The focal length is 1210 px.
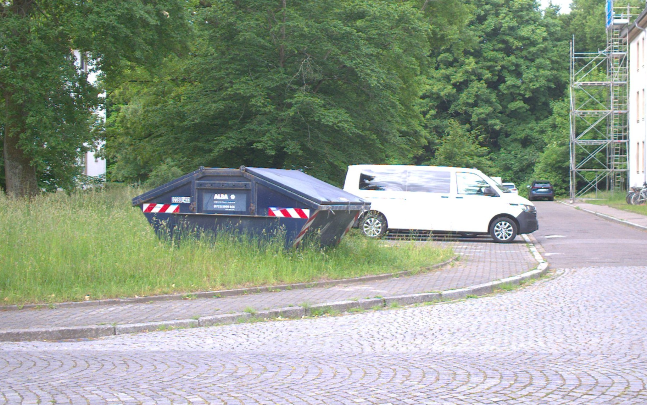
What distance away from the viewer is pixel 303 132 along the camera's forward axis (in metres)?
47.6

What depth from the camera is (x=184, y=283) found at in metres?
16.2

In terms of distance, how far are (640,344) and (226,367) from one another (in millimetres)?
3948

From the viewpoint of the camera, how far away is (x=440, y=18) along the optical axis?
60565 mm

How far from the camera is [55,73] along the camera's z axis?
33.6 m

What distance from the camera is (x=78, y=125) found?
35.4m

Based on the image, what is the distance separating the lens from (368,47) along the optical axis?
1881 inches

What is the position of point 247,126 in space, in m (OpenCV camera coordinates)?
(-3.14, -3.11, 50.03)

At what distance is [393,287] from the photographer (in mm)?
17747

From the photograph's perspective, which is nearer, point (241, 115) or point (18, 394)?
point (18, 394)

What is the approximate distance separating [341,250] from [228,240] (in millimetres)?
1820

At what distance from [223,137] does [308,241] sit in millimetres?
31519

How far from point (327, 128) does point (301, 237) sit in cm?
2921

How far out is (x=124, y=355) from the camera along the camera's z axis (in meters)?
10.6

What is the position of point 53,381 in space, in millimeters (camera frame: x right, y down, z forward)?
(-2034, 1335, 9157)

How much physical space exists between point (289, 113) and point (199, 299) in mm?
33308

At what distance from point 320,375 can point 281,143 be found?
122 ft

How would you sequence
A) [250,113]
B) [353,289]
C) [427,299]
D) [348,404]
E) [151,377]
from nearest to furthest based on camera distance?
[348,404] < [151,377] < [427,299] < [353,289] < [250,113]

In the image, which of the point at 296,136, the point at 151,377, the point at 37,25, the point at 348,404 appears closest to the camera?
the point at 348,404

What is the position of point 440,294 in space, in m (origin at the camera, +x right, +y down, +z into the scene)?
(1.63, 1.27, 16.88)

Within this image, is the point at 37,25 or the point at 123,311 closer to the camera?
the point at 123,311

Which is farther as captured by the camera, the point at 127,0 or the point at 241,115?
the point at 241,115

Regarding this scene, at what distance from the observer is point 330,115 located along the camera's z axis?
45.8 metres
